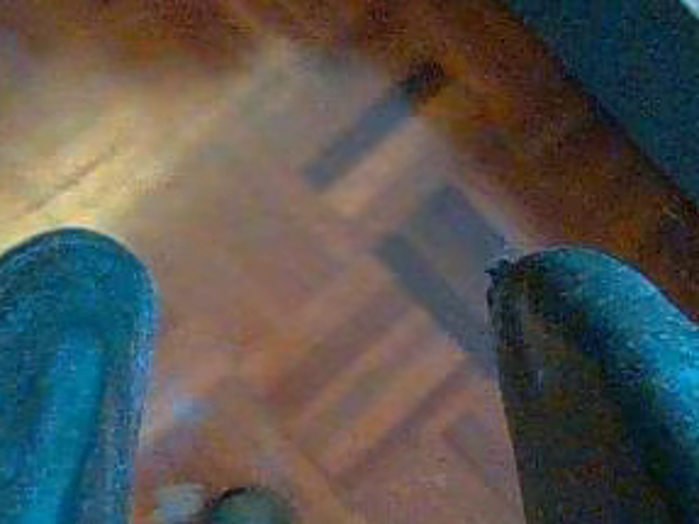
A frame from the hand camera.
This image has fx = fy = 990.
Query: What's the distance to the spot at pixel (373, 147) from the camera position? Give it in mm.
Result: 687 mm.
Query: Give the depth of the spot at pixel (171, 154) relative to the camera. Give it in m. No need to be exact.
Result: 0.68 m.
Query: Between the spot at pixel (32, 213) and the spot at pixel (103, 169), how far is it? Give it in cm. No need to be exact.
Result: 6 cm.
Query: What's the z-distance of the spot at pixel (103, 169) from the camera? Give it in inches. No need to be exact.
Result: 26 in.
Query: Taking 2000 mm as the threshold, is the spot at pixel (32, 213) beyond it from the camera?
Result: No.
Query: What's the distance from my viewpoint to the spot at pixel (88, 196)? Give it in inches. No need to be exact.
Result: 26 in.
